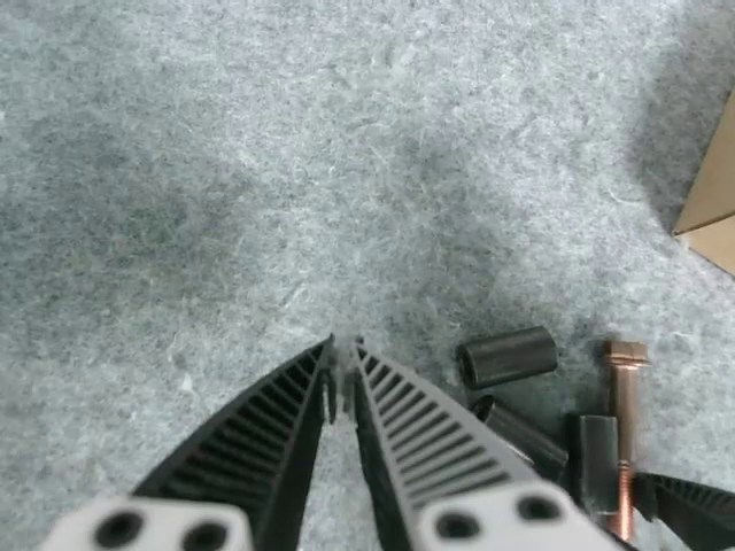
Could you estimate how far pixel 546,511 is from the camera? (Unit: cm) 7.4
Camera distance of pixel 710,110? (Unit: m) 0.246
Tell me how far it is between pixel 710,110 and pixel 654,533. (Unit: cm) 19.0
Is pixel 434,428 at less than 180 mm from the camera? Yes.
